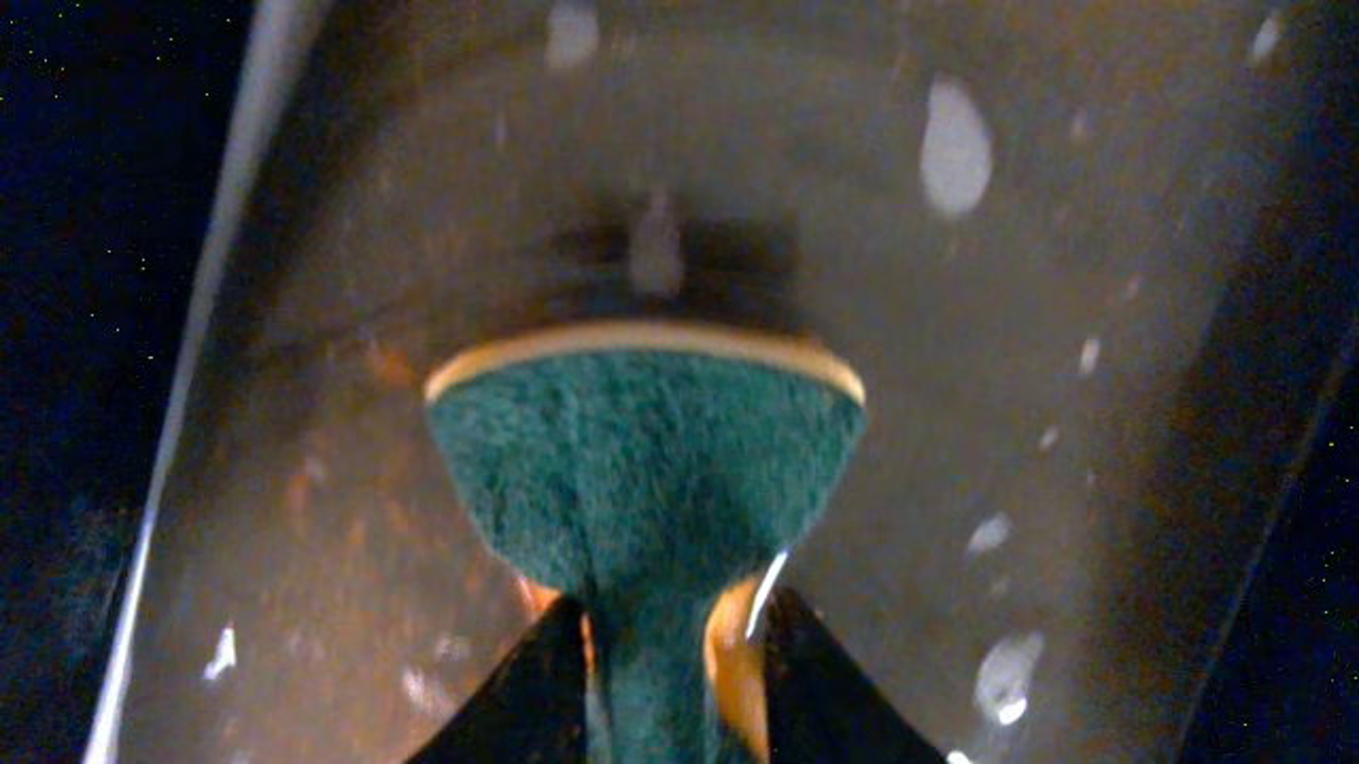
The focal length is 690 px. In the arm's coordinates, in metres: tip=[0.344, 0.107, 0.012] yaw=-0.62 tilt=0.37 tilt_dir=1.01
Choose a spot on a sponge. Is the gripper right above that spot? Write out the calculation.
Sponge: pixel (642, 455)
Spot straight below the gripper: (676, 626)
Offset right in the picture: about -0.004 m
Offset up in the picture: about 0.025 m
Picture right, in the arm's axes = (cos(yaw), sin(yaw)) = (cos(-0.62), sin(-0.62)) = (0.814, -0.581)
Picture up, in the arm's axes = (-sin(yaw), cos(yaw)) = (0.581, 0.814)
Move = offset right * picture right + offset up * picture up = -0.004 * (0.814, -0.581) + 0.025 * (0.581, 0.814) = (0.011, 0.023) m
Goal = tip + move = (0.344, 0.107) + (0.011, 0.023) = (0.355, 0.130) m
Length of the move = sqrt(0.011^2 + 0.023^2) = 0.025 m
Lined up (within 0.02 m)? 0.025 >= 0.02, so no
